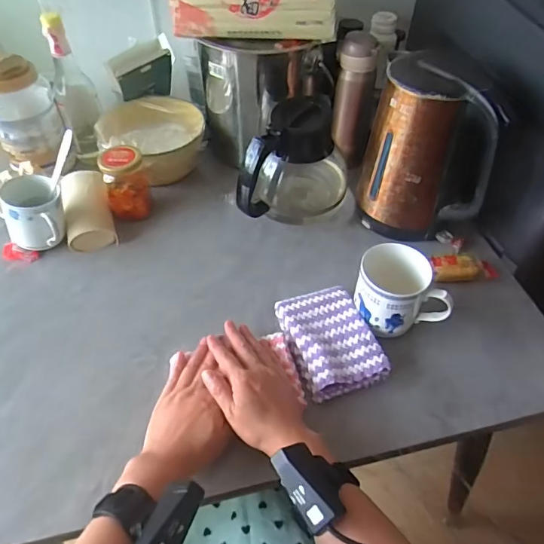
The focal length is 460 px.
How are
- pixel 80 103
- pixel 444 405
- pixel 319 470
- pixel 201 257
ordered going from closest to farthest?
pixel 319 470 → pixel 444 405 → pixel 201 257 → pixel 80 103

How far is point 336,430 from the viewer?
0.514m

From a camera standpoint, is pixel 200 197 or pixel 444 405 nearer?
pixel 444 405

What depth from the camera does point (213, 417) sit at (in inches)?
18.96

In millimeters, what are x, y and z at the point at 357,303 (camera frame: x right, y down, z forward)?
(109, 40, 584)

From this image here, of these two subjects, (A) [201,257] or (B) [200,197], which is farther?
(B) [200,197]

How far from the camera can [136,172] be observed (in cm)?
69.6

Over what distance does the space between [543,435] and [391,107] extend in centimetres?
94.5

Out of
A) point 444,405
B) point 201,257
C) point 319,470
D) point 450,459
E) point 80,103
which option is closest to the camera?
point 319,470

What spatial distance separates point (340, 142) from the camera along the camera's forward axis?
78.0 centimetres

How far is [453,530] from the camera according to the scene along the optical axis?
98.2 cm

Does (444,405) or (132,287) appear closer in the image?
(444,405)

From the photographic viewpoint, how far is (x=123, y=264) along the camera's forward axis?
0.679 m

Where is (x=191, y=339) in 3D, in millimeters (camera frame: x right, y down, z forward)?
(-105, 88, 598)

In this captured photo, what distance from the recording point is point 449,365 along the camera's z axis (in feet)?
1.840

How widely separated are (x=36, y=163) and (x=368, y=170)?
21.24 inches

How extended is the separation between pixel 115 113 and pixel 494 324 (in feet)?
2.234

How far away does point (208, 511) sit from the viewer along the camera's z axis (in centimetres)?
56.8

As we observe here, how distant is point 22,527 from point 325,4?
711mm

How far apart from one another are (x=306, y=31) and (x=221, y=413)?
521 mm

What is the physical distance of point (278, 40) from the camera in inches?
25.72

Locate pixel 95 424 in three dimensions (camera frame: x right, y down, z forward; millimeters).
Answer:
(-202, 174, 523)

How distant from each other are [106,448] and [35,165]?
1.635 ft
